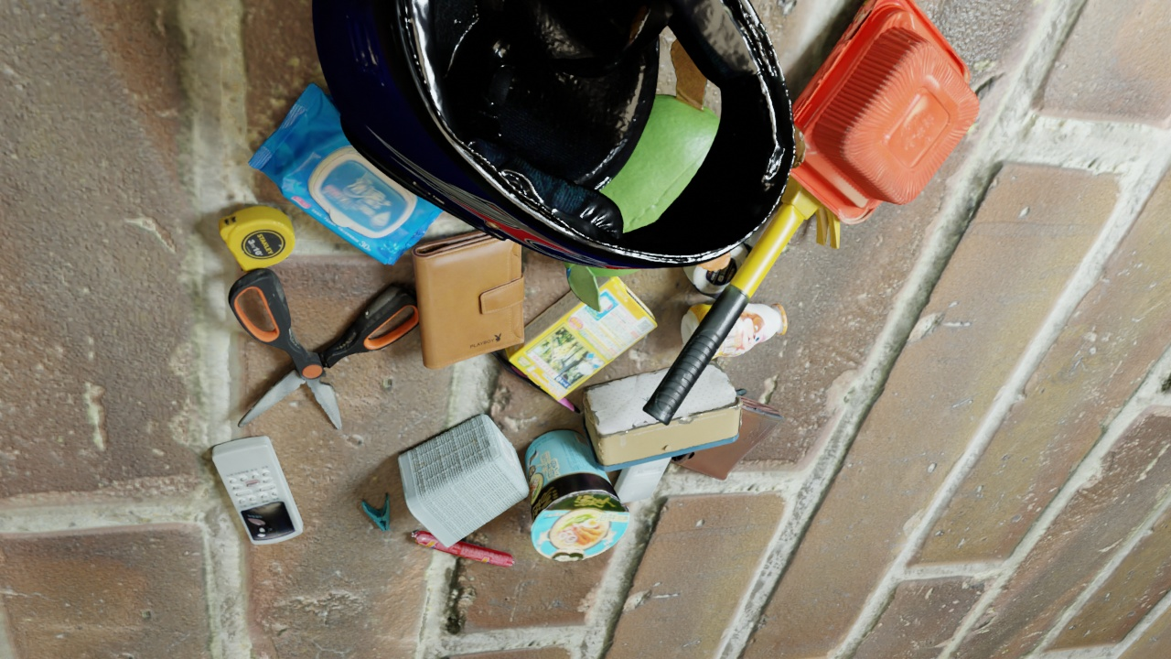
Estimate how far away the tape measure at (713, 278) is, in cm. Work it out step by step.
Endpoints: (685, 275), (751, 247)
Real size ≈ 7.4 cm
Apparent size = sqrt((751 - 685)^2 + (275 - 247)^2) = 72 px
Focal length ≈ 840 px
Depth = focal length * real size / apparent size = 840 * 7.4 / 72 = 86.3 cm
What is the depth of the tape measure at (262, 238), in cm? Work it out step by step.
Endpoints: (221, 236), (295, 236)
Real size ≈ 6.4 cm
Apparent size = 295 - 221 = 74 px
Depth = focal length * real size / apparent size = 840 * 6.4 / 74 = 72.6 cm
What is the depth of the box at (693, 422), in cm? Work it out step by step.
Endpoints: (585, 429), (737, 393)
Real size ≈ 17.5 cm
Apparent size = sqrt((737 - 585)^2 + (429 - 393)^2) = 156 px
Depth = focal length * real size / apparent size = 840 * 17.5 / 156 = 94.2 cm
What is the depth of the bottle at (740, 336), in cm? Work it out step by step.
Endpoints: (680, 330), (786, 330)
Real size ≈ 11.4 cm
Apparent size = 786 - 680 = 106 px
Depth = focal length * real size / apparent size = 840 * 11.4 / 106 = 90.3 cm
